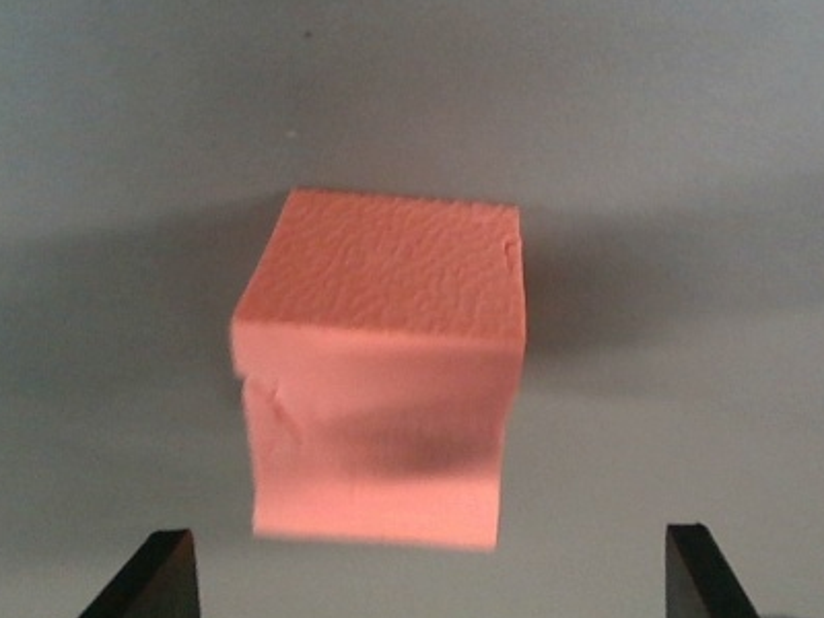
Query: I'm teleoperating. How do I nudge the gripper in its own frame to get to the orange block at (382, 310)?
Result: 1.2 cm left, 4.5 cm up and 1.6 cm forward.
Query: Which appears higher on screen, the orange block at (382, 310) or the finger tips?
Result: The orange block at (382, 310).
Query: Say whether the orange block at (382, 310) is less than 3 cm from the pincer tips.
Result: No.
